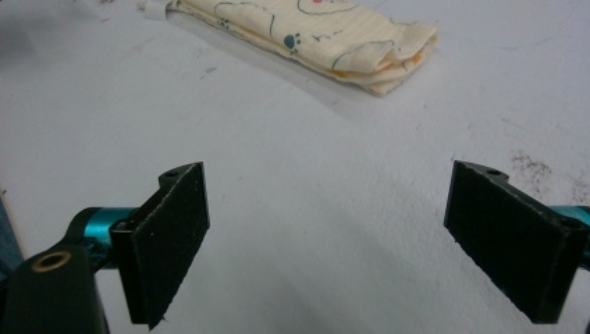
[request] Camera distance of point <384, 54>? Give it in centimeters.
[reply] 17.8 cm
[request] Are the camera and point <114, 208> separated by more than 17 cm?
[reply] no
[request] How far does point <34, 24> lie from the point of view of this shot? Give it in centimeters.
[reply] 35.5 cm
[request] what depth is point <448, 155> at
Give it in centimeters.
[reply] 16.5 cm
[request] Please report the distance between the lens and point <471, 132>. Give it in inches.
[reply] 6.8 in
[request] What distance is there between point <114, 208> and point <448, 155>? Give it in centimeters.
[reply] 15.8 cm
